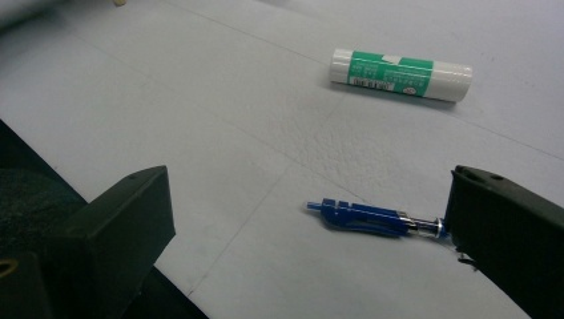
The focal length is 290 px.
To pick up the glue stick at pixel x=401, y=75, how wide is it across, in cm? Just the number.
2.5

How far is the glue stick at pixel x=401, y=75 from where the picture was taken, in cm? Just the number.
20.9

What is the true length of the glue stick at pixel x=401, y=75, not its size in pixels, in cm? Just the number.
9.8

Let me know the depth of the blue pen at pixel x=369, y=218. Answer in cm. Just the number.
17.3

